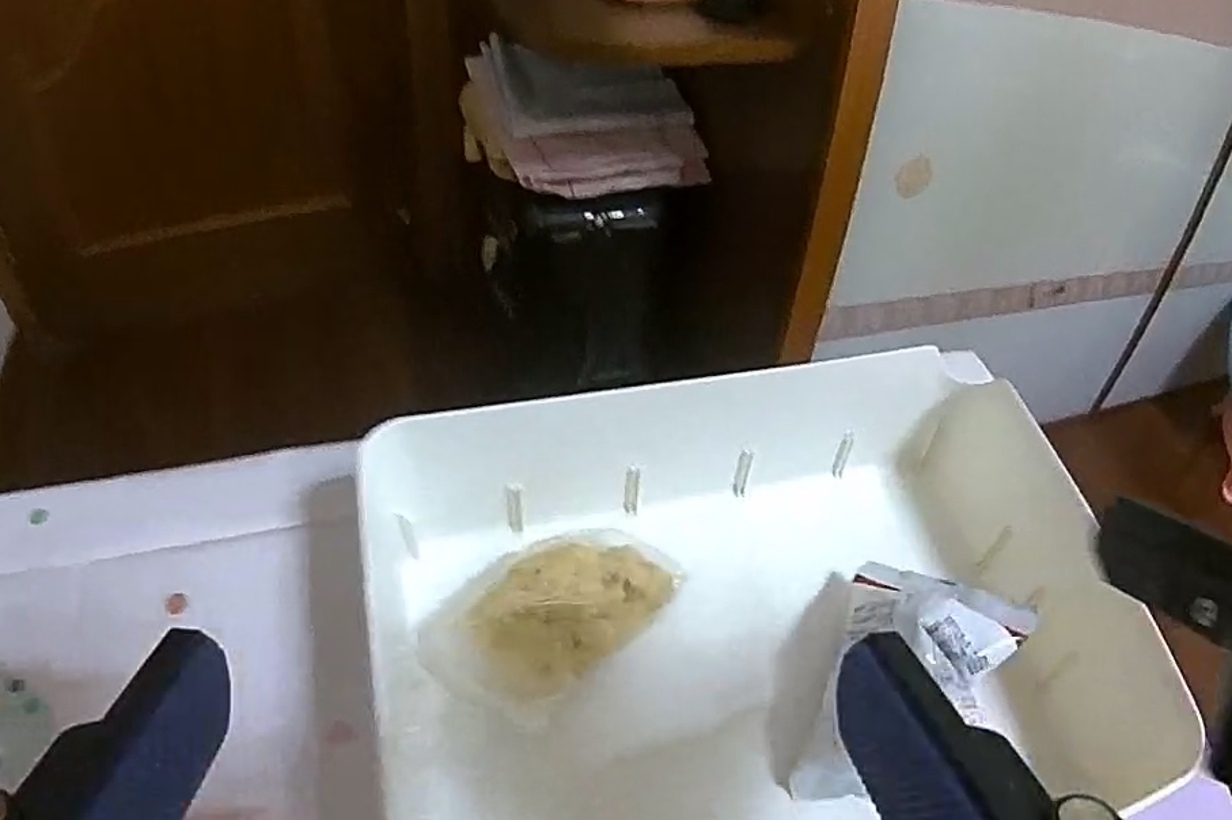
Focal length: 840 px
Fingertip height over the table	0.23 m
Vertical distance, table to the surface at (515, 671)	0.02 m
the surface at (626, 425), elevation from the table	0.06 m
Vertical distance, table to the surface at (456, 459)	0.06 m
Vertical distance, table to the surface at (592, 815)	0.00 m
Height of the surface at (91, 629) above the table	0.00 m
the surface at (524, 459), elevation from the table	0.05 m
